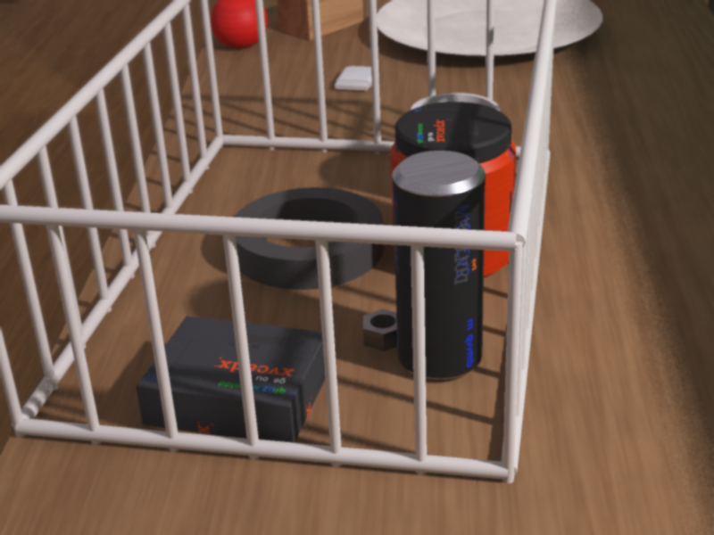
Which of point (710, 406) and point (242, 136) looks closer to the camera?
point (710, 406)

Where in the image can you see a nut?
(380, 330)

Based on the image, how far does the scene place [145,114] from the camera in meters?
2.732

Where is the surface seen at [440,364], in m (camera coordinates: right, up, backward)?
(0.050, -0.058, -0.680)

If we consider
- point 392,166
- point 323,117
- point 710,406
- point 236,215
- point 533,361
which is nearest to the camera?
point 710,406

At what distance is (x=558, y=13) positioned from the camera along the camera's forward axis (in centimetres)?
124.8

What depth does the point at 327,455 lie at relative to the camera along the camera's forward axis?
623 mm

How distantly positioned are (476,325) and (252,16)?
0.621 meters

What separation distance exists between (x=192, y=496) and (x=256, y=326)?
0.126m

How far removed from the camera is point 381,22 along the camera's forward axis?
1.218m

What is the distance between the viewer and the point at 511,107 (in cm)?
105.2

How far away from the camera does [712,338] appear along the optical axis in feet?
2.356

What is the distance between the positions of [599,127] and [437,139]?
30.8 cm

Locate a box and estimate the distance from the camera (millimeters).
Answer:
(217, 379), 653 millimeters

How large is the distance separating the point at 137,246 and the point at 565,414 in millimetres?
266

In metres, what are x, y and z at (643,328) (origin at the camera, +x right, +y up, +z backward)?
(0.186, -0.040, -0.731)

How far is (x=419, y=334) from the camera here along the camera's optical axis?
22.48 inches

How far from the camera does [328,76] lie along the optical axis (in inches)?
44.93

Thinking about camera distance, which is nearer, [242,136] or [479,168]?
[479,168]
